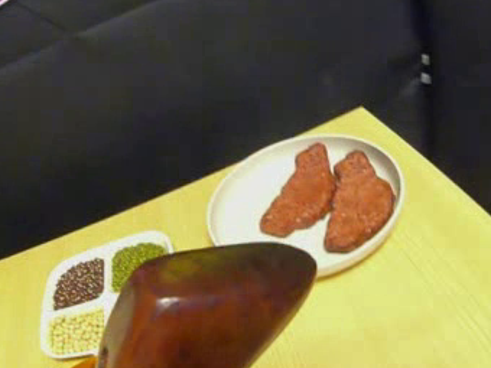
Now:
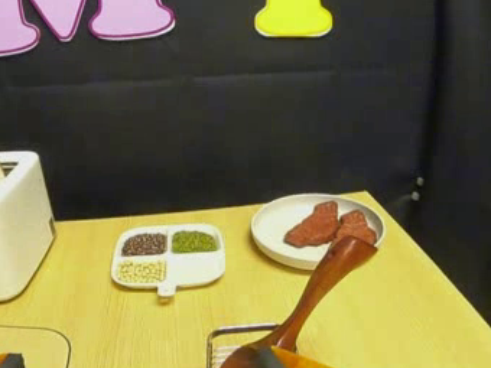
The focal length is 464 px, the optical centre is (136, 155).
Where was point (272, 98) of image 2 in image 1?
[193, 26]
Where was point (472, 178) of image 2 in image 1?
out of view
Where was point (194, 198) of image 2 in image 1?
[150, 172]
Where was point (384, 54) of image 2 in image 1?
out of view
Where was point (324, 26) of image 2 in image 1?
out of view
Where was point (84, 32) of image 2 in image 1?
out of view
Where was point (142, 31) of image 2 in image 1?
out of view
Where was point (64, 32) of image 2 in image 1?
out of view
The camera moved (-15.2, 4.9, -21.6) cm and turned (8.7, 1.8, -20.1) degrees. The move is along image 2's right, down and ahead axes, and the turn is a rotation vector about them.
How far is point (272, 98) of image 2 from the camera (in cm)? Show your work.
Same point in image 1: (193, 26)
Lens distortion: too large to triangulate
Estimated depth ≈ 86.3 cm
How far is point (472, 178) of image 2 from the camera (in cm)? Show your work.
Same point in image 1: out of view, so can't triangulate
Estimated depth ≈ 79.4 cm
